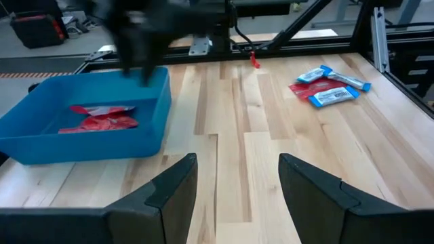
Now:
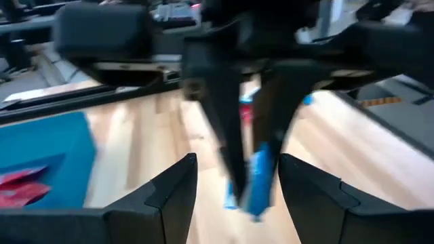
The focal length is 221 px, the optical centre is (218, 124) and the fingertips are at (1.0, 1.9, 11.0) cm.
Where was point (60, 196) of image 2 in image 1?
[145, 130]
